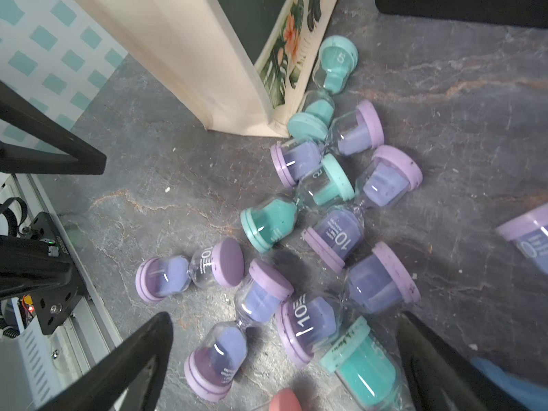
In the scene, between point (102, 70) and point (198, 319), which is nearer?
point (198, 319)

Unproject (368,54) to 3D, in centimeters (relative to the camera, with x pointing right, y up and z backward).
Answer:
(11.2, 16.6, -26.1)

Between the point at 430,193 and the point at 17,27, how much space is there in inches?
28.35

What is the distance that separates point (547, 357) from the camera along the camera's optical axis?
140mm

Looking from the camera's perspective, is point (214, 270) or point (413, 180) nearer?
point (413, 180)

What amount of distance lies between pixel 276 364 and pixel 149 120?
38.1cm

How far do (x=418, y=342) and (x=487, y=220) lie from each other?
6.02 inches

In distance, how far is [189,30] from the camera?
0.169 metres

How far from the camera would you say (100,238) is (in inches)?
13.61

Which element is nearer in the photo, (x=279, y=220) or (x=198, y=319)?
(x=279, y=220)

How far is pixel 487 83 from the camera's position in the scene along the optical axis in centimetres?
20.0

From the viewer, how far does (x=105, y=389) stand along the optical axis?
0.067 meters

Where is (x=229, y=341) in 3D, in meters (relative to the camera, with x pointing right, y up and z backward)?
(-0.037, -0.105, -0.196)

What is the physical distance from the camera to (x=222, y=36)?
16.4 centimetres

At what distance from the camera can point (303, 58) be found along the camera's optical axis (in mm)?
283

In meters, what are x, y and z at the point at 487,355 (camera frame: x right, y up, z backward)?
(0.146, -0.096, -0.152)

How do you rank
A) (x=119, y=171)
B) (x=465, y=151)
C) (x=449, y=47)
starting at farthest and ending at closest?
1. (x=119, y=171)
2. (x=449, y=47)
3. (x=465, y=151)

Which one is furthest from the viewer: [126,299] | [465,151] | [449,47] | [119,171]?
[119,171]

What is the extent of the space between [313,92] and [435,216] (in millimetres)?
185

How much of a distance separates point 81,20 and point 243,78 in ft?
1.776

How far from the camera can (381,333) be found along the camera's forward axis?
7.11 inches

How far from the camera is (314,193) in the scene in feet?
0.682

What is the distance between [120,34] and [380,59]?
26.2cm
